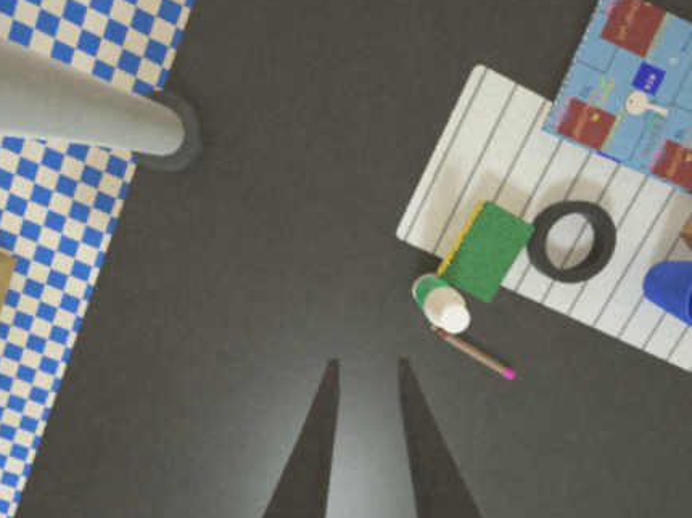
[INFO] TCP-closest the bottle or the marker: the bottle
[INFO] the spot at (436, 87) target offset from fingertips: right: 3.3 in, up: 7.2 in, forward: 15.6 in
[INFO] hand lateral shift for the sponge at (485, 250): right: 5.8 in
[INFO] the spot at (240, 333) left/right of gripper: left
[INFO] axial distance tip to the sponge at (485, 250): 14.2 in
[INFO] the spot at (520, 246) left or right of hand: right
